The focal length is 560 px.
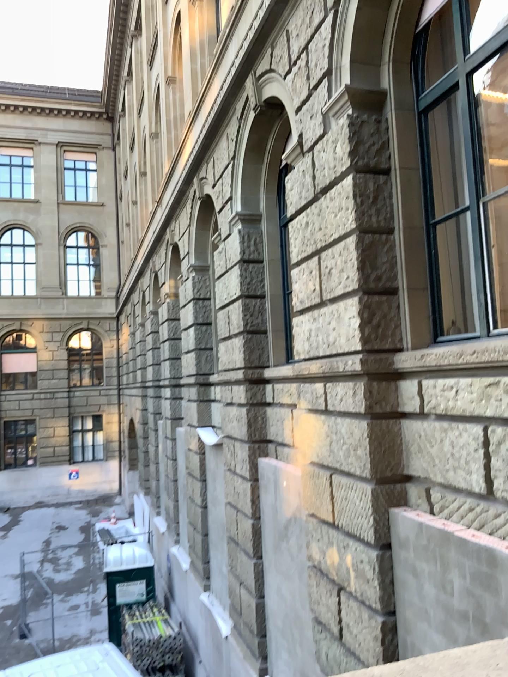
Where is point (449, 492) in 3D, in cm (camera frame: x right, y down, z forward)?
(137, 112, 393)

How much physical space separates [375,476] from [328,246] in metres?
1.97

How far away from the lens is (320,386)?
4926 millimetres

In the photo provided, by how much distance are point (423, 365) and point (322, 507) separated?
160 cm

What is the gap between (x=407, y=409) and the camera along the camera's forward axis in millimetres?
4410

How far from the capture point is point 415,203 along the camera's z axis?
4734 mm

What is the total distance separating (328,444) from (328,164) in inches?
96.4

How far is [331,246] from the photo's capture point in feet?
16.0

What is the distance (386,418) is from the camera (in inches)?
179

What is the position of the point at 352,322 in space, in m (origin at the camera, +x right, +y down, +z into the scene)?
(0.84, -0.07, 4.78)

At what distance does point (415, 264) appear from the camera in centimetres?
468

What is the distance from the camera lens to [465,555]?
11.5 ft

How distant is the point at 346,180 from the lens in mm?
4777

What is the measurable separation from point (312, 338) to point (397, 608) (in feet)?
7.36

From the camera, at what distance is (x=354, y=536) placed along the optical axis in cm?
475

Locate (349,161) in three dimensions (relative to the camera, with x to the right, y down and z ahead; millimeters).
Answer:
(813, -1432, 4758)
